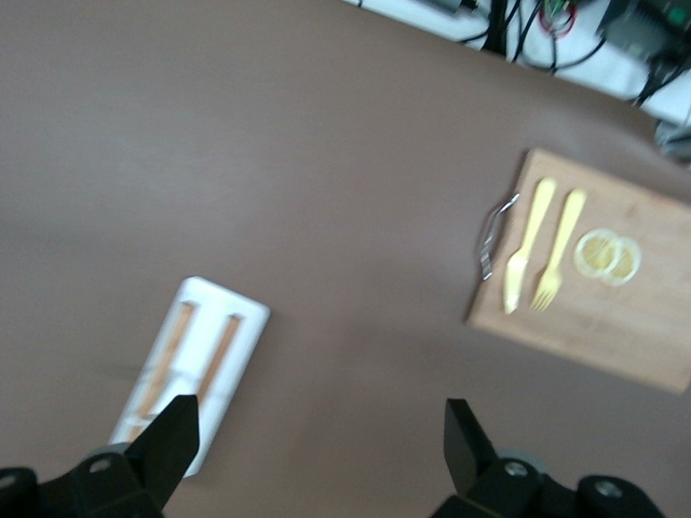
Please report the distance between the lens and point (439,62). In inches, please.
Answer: 20.4
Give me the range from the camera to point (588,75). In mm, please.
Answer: 535
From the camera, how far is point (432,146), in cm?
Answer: 52.6
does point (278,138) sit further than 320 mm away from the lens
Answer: yes
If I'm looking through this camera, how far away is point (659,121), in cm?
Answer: 54.9
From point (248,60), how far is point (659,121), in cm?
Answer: 53.5
